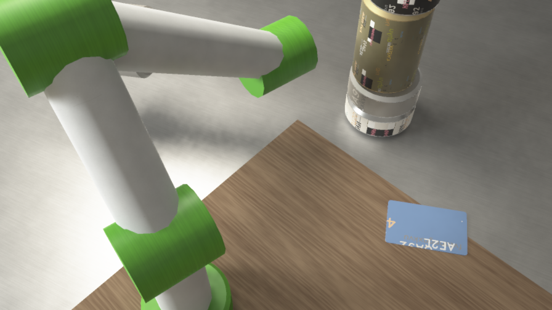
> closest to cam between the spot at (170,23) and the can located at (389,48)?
spot at (170,23)
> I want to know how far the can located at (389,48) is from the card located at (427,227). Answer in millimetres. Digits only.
198
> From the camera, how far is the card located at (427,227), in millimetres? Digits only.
583
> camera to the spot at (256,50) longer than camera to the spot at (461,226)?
No
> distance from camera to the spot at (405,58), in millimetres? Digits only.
563
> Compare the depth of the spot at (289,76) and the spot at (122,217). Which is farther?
spot at (289,76)
